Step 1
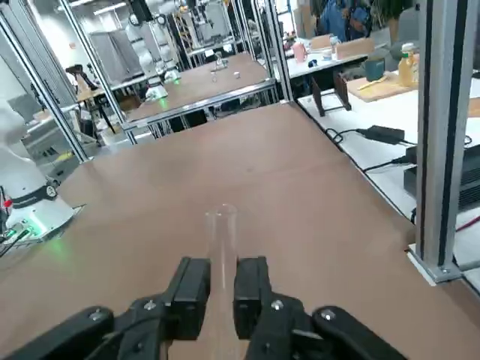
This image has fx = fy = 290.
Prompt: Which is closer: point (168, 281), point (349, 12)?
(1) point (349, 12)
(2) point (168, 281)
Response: (2)

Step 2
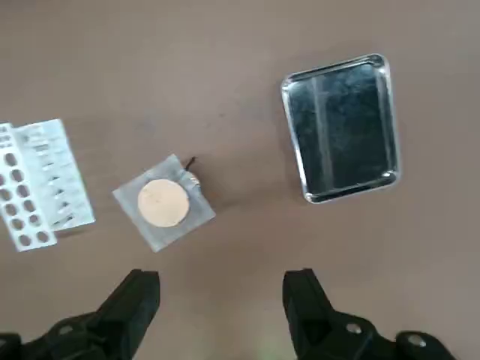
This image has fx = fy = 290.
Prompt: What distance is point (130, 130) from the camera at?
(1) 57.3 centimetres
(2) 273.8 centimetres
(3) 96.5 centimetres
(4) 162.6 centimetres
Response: (1)

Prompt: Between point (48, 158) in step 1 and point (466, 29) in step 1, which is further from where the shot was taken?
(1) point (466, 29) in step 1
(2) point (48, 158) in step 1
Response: (2)

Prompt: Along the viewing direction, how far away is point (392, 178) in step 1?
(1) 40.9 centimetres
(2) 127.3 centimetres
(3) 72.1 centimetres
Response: (3)

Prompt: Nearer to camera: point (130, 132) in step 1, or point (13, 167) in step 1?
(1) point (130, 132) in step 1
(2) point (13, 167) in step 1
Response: (2)

